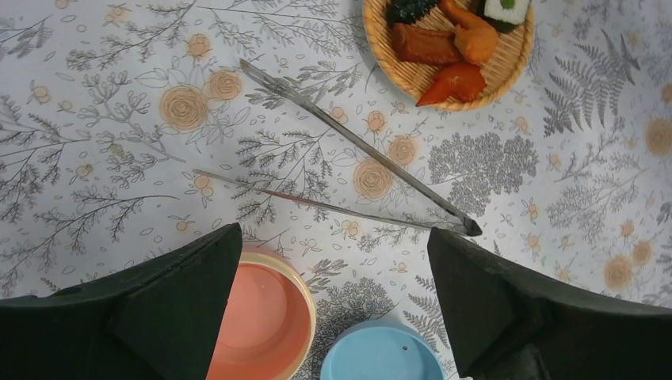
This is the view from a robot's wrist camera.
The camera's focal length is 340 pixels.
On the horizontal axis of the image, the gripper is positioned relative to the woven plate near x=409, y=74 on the left.
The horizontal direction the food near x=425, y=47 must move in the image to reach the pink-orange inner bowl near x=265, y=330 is left.
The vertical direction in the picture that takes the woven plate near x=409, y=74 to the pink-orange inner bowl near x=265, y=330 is down.
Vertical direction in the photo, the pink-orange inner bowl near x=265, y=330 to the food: up.
